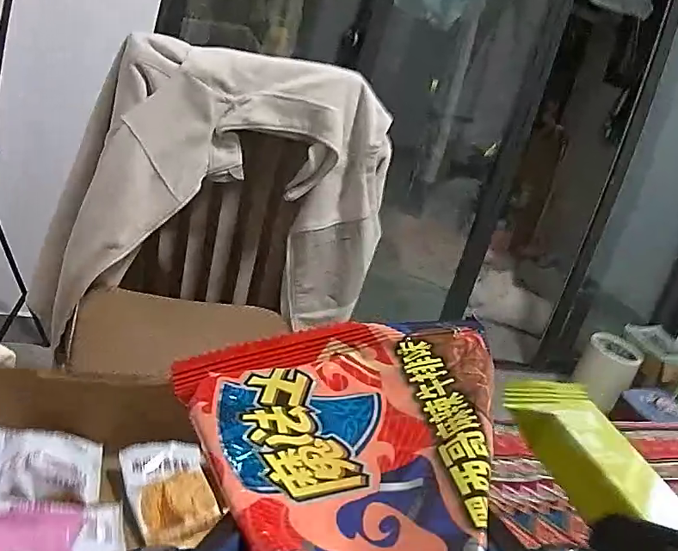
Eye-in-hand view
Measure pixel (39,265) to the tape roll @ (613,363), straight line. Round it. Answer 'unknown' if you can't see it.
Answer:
183 cm.
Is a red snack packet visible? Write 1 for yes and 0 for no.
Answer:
1
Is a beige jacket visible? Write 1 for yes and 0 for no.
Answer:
1
